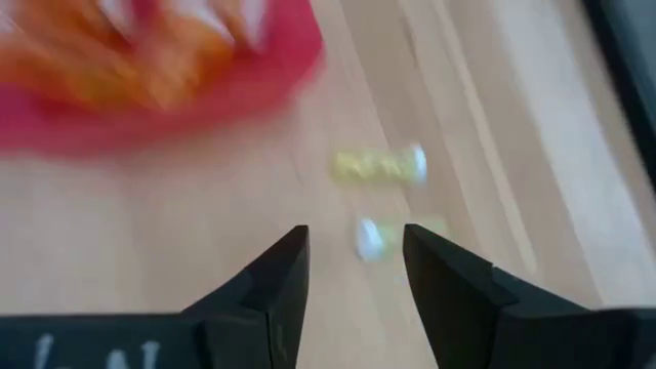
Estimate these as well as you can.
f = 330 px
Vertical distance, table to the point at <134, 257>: 0.0 centimeters
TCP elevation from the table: 12.8 centimeters
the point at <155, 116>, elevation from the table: 4.0 centimeters
